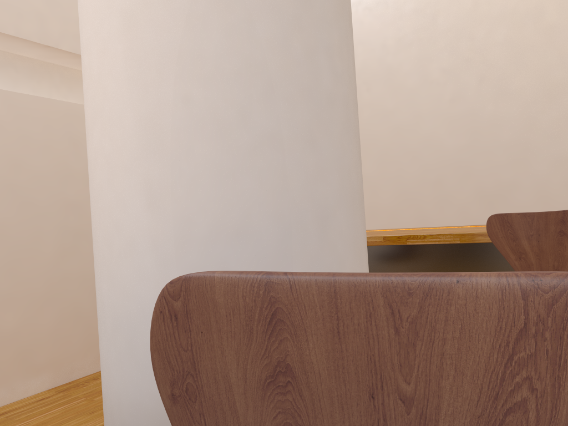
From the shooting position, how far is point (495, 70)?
447 cm

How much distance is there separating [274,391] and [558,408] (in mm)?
194

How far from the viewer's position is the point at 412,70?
16.0ft

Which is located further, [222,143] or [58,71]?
[58,71]

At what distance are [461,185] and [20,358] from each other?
3.87 meters

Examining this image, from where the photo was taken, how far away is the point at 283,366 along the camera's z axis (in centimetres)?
38

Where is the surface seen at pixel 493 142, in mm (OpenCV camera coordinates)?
(1915, -642, 4498)

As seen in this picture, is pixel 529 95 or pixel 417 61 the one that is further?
pixel 417 61

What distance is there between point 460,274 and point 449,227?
2699mm

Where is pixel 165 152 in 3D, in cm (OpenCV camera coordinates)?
(-14, -7, 60)

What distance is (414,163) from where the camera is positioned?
4.88 m

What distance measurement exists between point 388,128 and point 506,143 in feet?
3.70

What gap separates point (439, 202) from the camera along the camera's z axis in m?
4.76

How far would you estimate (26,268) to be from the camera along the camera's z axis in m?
2.24

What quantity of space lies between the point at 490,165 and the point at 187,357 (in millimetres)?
4584

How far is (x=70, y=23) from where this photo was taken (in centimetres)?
251

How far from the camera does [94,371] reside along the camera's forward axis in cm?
251

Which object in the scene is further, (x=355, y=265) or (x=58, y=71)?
(x=58, y=71)

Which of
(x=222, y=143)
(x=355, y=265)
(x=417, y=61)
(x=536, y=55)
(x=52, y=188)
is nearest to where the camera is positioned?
(x=222, y=143)

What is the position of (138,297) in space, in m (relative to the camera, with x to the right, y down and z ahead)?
(-0.18, 0.11, 0.62)

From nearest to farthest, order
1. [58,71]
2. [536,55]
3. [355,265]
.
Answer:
[355,265]
[58,71]
[536,55]

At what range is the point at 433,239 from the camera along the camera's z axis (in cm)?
230

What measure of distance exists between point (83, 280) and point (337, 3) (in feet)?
7.22
